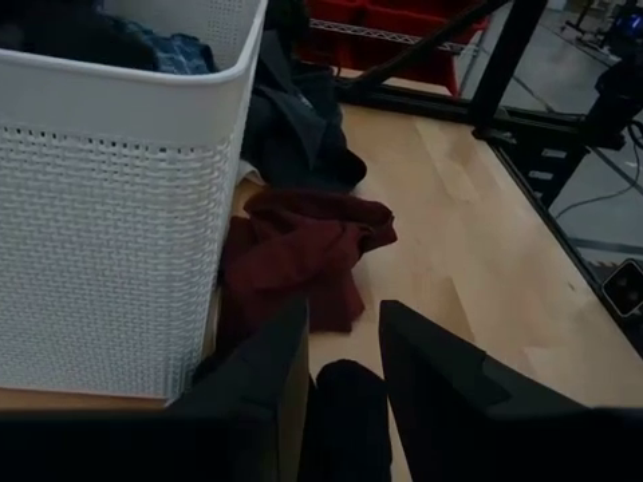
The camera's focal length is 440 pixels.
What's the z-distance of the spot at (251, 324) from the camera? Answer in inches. It's 12.6 inches away.
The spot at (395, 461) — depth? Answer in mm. 273 millimeters, roughly.
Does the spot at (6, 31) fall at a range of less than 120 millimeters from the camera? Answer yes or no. No.
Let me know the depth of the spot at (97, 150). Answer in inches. Looks like 6.1 inches.
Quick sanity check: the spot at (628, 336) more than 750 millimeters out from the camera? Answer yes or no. No.
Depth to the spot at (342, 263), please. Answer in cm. Somewhere near 34.5 centimeters.
